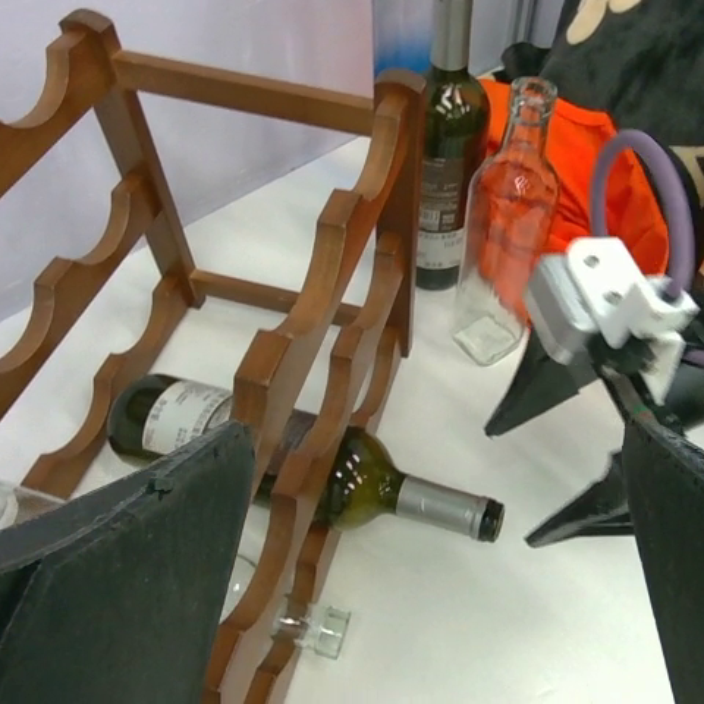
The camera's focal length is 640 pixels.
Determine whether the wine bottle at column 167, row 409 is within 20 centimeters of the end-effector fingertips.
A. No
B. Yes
A

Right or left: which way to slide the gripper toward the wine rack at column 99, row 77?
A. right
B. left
B

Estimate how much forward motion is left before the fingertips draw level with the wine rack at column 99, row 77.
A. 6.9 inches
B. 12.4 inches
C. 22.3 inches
B

